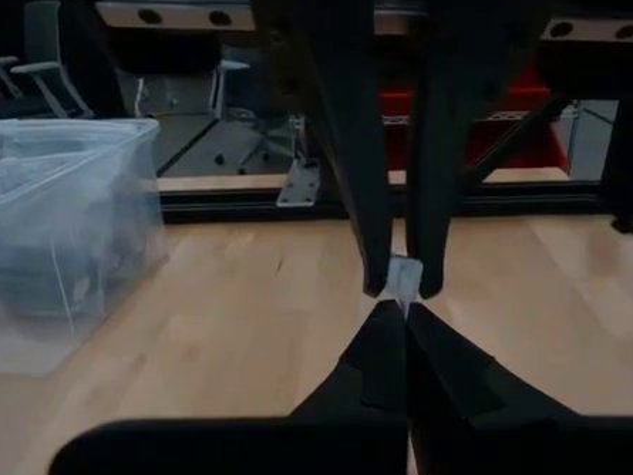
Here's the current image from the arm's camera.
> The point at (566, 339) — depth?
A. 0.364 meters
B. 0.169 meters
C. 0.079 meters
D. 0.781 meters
A.
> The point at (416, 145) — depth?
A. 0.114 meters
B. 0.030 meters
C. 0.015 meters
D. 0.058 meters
A.
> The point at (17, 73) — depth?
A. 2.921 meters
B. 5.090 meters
A.
